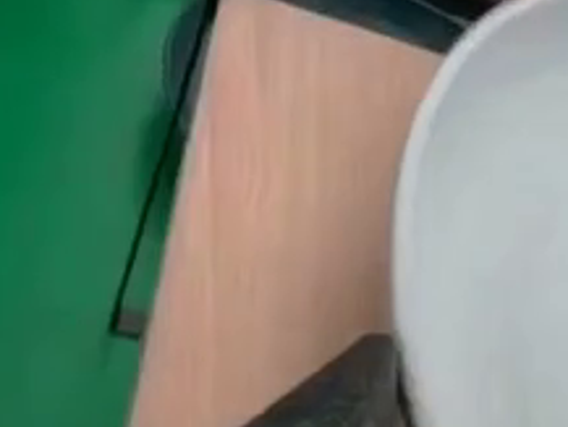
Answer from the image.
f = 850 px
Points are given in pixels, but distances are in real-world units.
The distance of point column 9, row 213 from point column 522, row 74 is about 21.1 cm.
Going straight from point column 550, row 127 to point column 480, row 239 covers 3.8 cm.
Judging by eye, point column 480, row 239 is 15.8 cm from the camera.
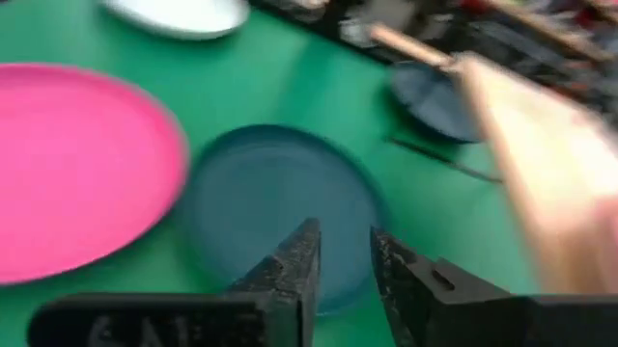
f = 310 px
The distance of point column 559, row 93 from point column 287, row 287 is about 326.9 cm.
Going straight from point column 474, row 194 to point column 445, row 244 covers 12.4 cm.
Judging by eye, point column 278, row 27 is 51.4 cm from the camera.
